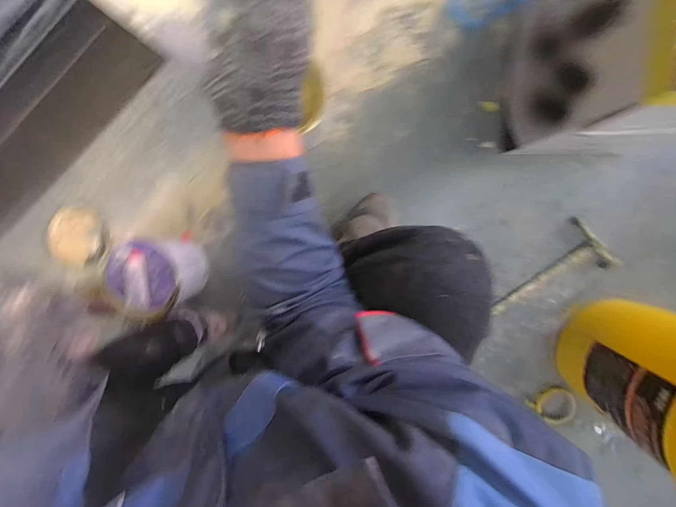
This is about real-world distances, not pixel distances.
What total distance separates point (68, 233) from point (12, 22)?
0.569 meters

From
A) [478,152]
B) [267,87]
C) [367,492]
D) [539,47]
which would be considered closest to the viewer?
[367,492]

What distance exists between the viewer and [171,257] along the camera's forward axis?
632 mm

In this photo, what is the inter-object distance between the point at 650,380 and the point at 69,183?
1.231m

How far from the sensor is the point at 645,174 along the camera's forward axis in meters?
0.751

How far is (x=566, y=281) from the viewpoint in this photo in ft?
2.369

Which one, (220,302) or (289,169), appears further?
(220,302)

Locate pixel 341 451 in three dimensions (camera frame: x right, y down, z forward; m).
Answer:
(0.002, 0.113, 0.178)

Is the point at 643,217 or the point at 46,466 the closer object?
the point at 46,466

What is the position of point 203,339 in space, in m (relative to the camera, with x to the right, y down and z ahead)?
(-0.295, 0.188, 0.681)

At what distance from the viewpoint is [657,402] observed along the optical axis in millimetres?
495

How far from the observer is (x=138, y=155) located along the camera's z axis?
72.4 cm

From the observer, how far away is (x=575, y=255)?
2.329 ft

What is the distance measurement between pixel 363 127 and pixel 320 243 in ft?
1.588

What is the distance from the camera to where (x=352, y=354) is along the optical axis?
0.761ft

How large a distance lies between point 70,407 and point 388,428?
239mm

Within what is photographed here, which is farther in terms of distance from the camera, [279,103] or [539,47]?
[539,47]

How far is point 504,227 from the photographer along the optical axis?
0.726m

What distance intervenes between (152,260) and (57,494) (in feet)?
1.431

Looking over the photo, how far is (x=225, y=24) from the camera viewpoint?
0.695 ft

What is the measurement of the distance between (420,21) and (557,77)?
0.312 metres

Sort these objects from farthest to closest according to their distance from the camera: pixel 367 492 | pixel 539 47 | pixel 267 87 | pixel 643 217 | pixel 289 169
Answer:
pixel 643 217, pixel 539 47, pixel 289 169, pixel 267 87, pixel 367 492

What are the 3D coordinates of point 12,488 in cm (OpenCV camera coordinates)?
(-22.7, 16.4, 21.6)
